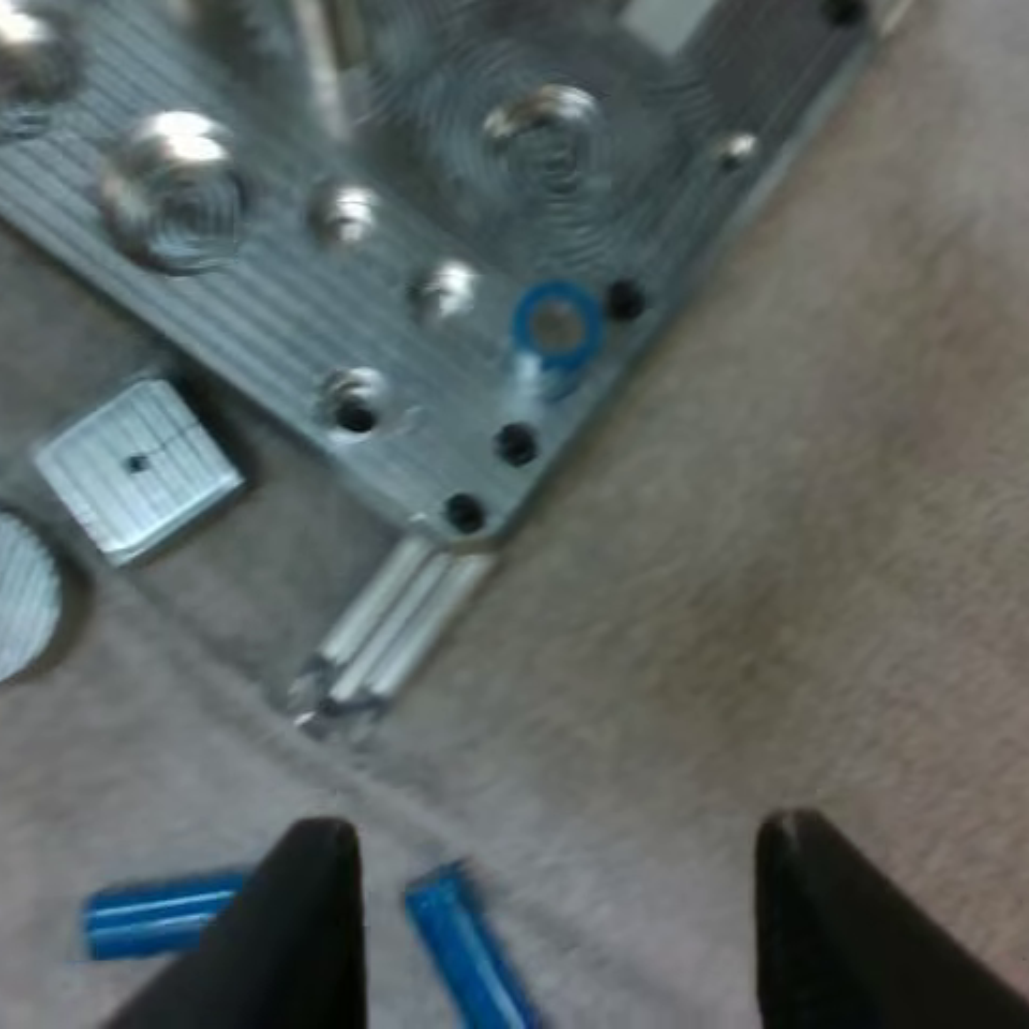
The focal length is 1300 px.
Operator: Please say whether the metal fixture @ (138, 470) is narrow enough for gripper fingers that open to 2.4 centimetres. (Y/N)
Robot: N
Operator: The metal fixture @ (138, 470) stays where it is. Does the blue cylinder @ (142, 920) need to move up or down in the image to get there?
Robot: up
